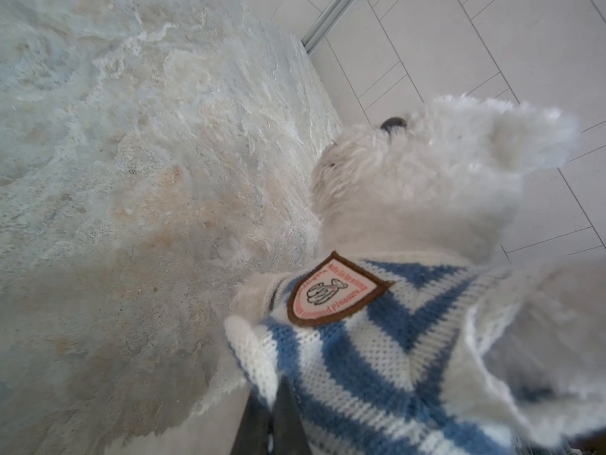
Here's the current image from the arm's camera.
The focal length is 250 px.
[request] I'd like the distance from the camera to the shirt located at 371,355.
[reply] The camera sees the shirt located at 371,355 at a depth of 8.3 cm.
[request] depth from camera for point 74,178
[reply] The estimated depth of point 74,178 from the camera is 18.3 cm.
[request] Please tell me the depth of point 319,385 as seen from the camera.
[reply] The depth of point 319,385 is 8.1 cm.
[request] Distance from camera: which is greater, point 315,388 or point 372,167?
[reply] Of point 315,388 and point 372,167, the one sitting further away is point 372,167.
[request] Which is closer to the camera if you compare point 13,394 and point 20,149?
[reply] When point 13,394 and point 20,149 are compared by distance to the camera, the closer is point 13,394.
[request] How far into the scene is point 98,372, counting from the camera?
[reply] In camera coordinates, point 98,372 has a depth of 14.8 cm.
